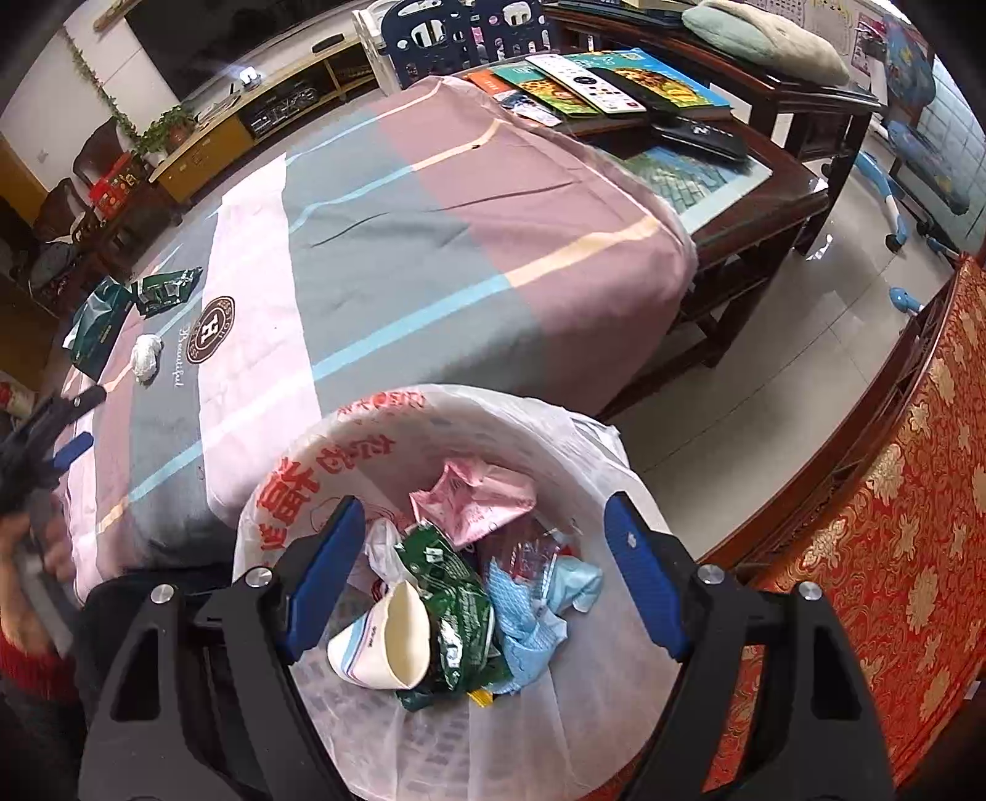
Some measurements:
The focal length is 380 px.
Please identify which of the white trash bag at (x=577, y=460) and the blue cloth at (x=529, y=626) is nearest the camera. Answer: Between the white trash bag at (x=577, y=460) and the blue cloth at (x=529, y=626), the one more in the foreground is the white trash bag.
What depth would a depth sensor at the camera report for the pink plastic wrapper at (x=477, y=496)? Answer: The estimated depth of the pink plastic wrapper at (x=477, y=496) from the camera is 26.5 centimetres.
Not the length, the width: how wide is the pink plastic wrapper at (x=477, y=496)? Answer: To fit around the pink plastic wrapper at (x=477, y=496), the fingers should spread 7.1 centimetres.
